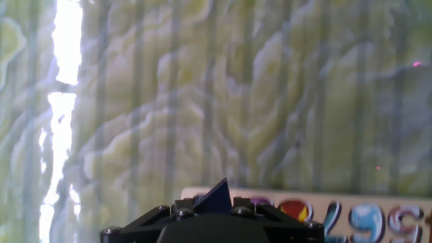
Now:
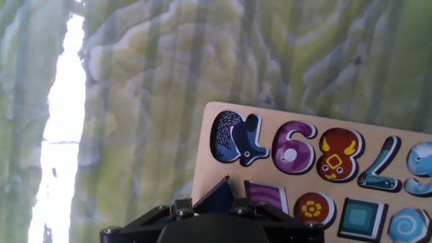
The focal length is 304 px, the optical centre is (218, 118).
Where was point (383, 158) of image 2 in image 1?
[330, 219]
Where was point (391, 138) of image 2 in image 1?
[333, 202]
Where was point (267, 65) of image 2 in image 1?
[228, 153]
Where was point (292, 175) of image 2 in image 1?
hidden
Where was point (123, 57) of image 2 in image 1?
[113, 160]
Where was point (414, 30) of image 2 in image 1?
[336, 116]
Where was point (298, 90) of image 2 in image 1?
[254, 171]
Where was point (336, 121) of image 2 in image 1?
[288, 192]
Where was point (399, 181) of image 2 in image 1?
[346, 237]
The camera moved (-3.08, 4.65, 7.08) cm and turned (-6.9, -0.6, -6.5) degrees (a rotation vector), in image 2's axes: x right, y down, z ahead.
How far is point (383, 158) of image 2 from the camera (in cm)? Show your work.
Same point in image 1: (330, 219)
Lens distortion: small
Without the rotation = (330, 219) rotated by (6.9, 0.6, 6.5) degrees = (320, 192)
Shift in x = 320 - 383 = -63 px
Pixels from centre = 320 - 218 = 102 px
Depth = (focal length * move right - pixels from centre * move ahead) / shift = (304 * (-3.08) - 102 * 7.08) / (-63) = (-936.32 - 722.16) / (-63) = -1658.48 / (-63) = 26.3 cm
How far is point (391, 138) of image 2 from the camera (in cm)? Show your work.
Same point in image 1: (333, 202)
Lens distortion: small
Without the rotation = (333, 202) rotated by (6.9, 0.6, 6.5) degrees = (325, 176)
Shift in x = 325 - 391 = -66 px
Pixels from centre = 325 - 218 = 107 px
Depth = (focal length * move right - pixels from centre * move ahead) / shift = (304 * (-3.08) - 107 * 7.08) / (-66) = (-936.32 - 757.56) / (-66) = -1693.88 / (-66) = 25.7 cm
